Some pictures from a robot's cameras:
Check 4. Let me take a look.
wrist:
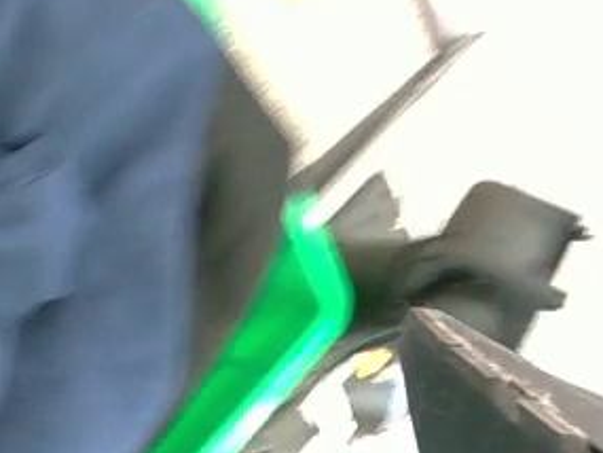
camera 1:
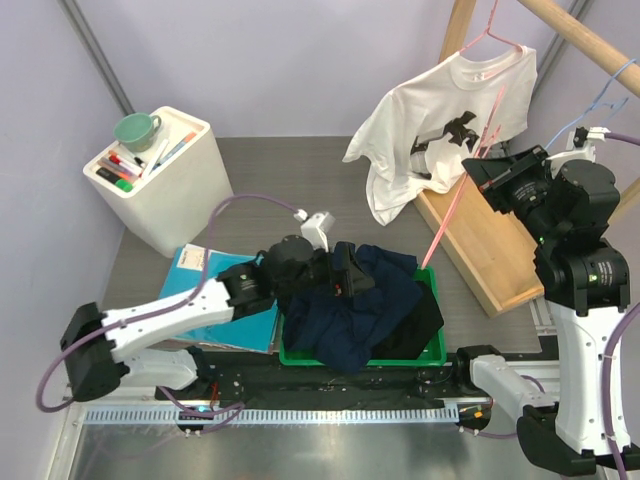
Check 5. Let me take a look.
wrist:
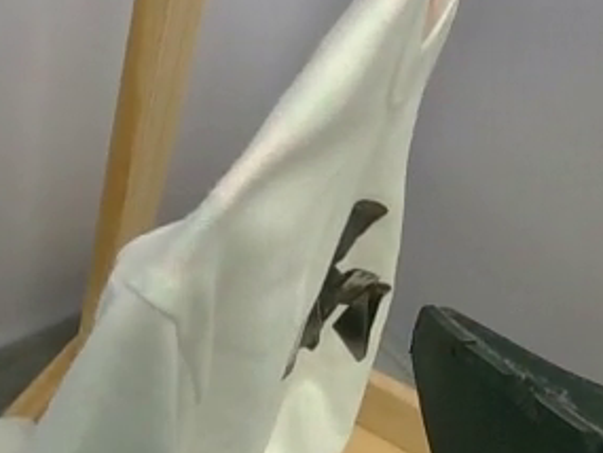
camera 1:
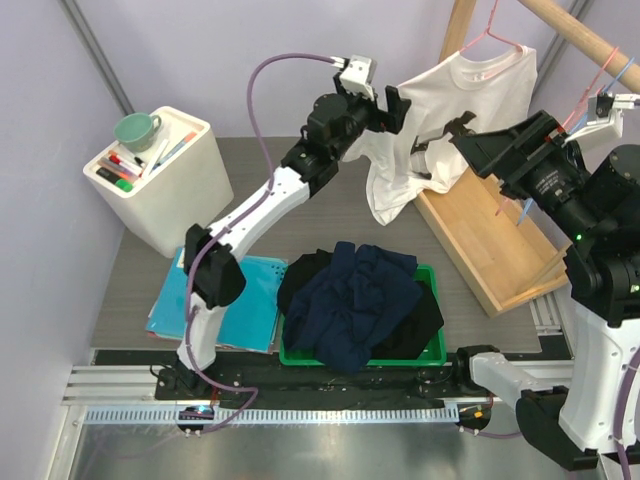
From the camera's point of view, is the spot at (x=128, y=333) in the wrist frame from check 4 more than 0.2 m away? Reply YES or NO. YES
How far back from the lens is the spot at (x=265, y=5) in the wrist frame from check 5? ~0.609 m
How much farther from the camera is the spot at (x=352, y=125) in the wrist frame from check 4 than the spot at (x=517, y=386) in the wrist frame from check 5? 0.441 m
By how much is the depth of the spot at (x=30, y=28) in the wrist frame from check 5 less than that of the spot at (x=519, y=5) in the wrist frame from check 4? 0.207 m
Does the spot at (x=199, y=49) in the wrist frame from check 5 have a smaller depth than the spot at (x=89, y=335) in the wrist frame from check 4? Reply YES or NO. NO
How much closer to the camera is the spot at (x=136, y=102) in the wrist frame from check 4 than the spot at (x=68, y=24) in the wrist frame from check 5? 0.201 m
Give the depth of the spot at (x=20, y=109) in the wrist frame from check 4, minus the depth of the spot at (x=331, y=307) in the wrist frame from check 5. -0.228 m
